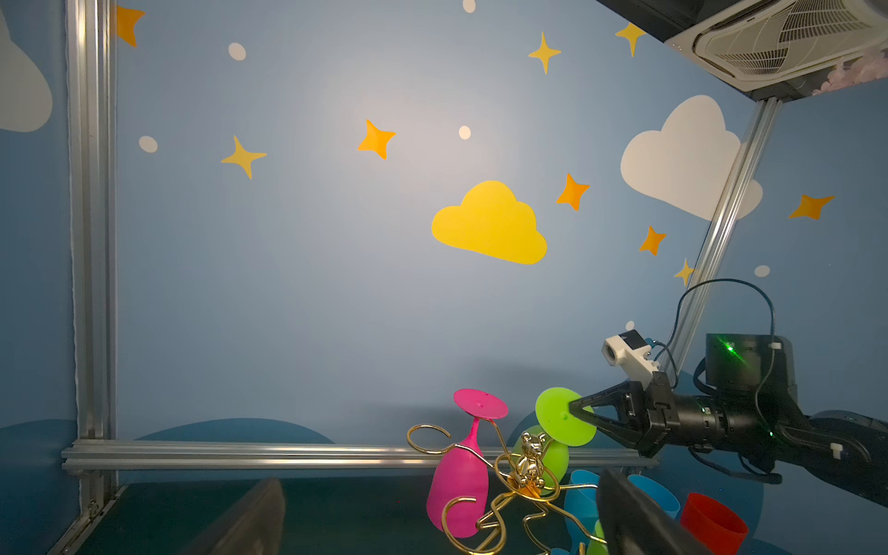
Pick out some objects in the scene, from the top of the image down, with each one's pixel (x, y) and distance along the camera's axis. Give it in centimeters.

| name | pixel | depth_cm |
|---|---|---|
| pink plastic goblet | [459, 473] | 40.0 |
| gold metal cup rack | [525, 476] | 29.8 |
| red plastic cup | [694, 502] | 57.9 |

